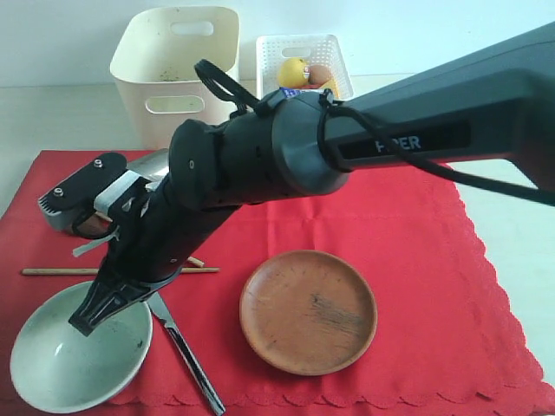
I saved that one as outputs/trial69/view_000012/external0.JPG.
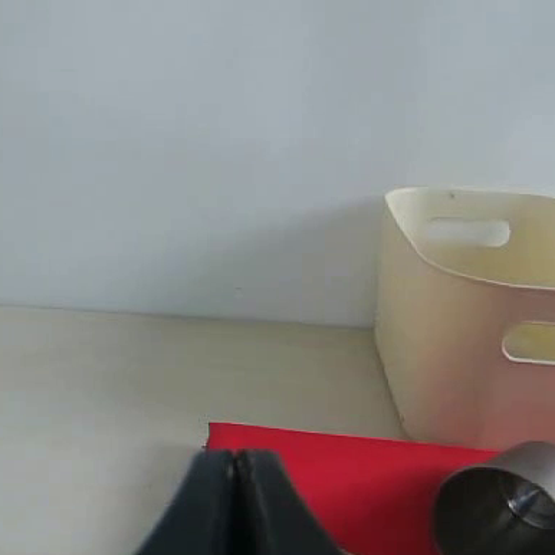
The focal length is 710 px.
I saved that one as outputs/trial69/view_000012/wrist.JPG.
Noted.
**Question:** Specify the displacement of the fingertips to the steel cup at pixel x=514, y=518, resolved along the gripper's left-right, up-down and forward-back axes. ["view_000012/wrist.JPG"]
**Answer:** 163 mm to the right, 185 mm down, 246 mm forward

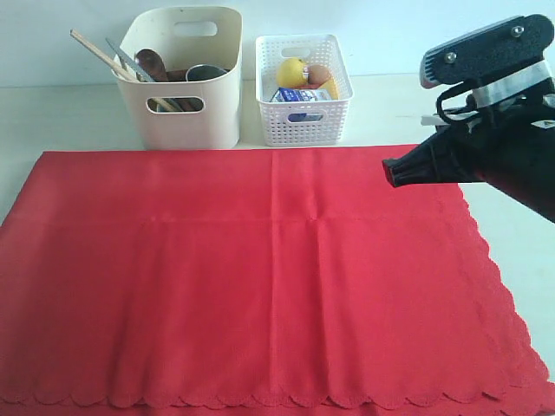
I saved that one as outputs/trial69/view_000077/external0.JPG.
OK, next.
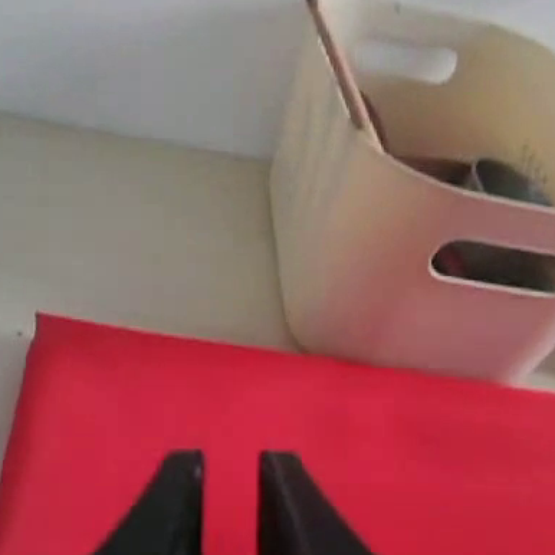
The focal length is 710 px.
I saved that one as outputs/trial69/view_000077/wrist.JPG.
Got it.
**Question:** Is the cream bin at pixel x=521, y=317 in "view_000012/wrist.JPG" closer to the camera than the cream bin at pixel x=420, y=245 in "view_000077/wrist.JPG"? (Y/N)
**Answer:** N

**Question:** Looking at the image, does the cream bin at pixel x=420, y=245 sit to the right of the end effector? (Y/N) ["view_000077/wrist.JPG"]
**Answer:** Y

